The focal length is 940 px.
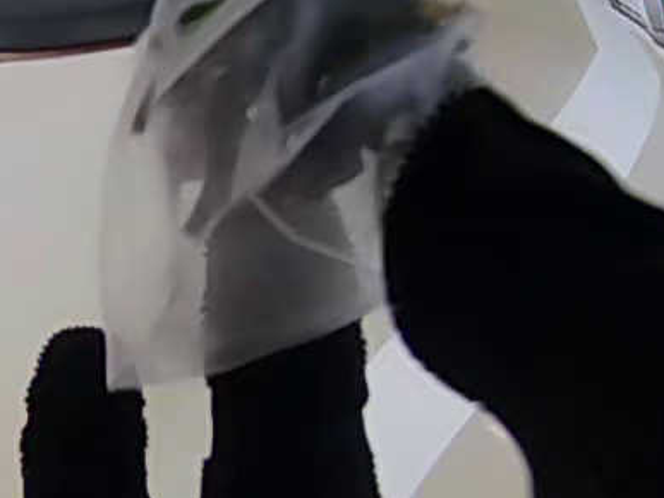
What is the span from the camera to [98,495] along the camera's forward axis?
0.435 feet

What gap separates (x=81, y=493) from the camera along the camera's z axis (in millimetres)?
132

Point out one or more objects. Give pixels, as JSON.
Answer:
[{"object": "mesh tea bag", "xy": [268, 165]}]

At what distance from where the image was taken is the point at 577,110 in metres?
0.507

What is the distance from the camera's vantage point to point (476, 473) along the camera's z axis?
1.404 ft

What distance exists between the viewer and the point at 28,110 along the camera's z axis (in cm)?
36.4

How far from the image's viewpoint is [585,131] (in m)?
0.506

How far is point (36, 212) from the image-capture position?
360 millimetres
